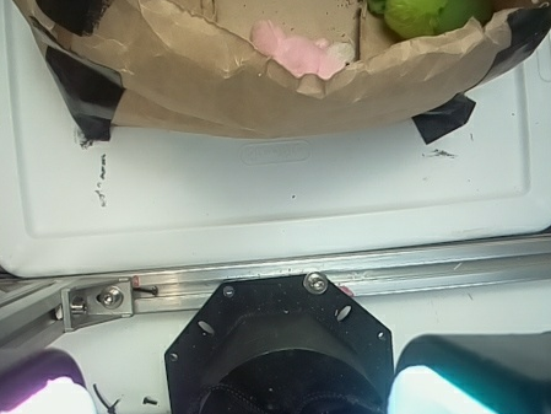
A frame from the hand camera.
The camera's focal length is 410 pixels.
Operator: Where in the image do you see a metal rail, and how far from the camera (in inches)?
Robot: column 181, row 286, 10.1 inches
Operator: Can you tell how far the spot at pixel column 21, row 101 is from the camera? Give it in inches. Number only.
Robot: 10.2
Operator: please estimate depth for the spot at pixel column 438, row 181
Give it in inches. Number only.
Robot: 11.1
